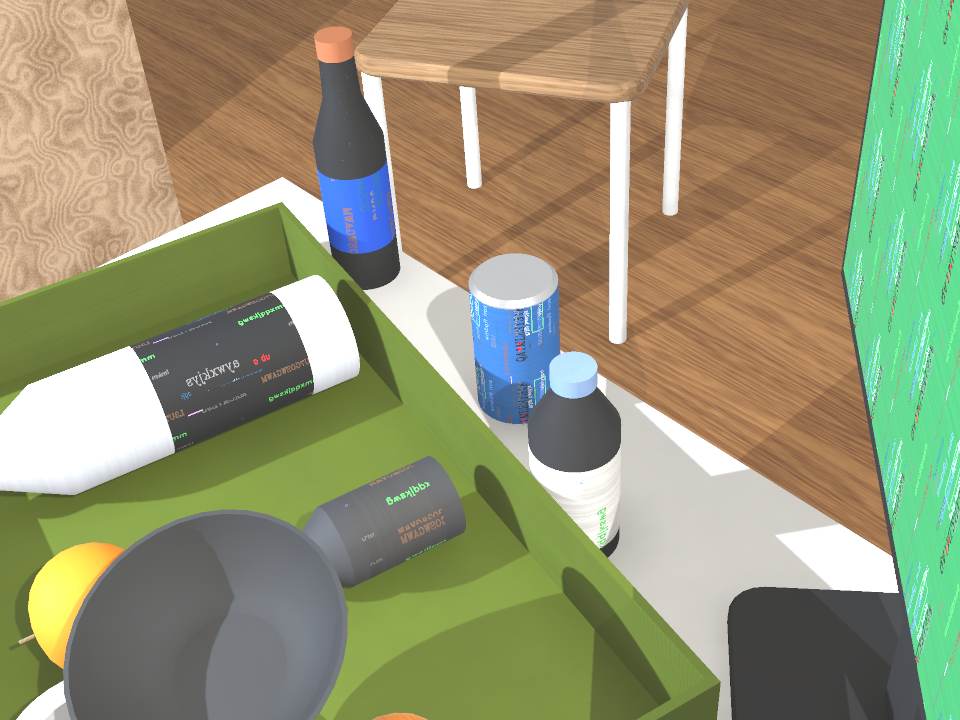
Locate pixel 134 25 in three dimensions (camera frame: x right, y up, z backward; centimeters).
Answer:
(-84.1, 81.5, -303.9)

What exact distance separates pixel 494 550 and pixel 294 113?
1.942 metres

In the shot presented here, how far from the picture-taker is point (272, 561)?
74.5 centimetres

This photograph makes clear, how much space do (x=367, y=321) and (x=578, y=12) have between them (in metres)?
1.052

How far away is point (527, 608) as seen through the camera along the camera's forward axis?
0.829 m

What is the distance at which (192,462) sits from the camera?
956 mm

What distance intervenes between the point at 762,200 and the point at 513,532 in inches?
61.16

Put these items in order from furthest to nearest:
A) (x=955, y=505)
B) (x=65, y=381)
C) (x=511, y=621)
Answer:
(x=65, y=381), (x=511, y=621), (x=955, y=505)

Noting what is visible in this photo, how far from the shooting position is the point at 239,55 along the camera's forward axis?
2879 millimetres

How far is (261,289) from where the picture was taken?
1.122 m

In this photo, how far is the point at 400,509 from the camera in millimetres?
831

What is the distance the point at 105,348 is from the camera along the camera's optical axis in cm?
107.0

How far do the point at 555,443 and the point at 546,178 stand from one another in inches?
65.22

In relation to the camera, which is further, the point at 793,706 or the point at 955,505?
the point at 793,706

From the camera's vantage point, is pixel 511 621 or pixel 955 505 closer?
pixel 955 505

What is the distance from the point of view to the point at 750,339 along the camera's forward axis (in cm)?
199.2

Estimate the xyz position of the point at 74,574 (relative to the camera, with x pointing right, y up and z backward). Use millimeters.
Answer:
(-249, -132, -767)
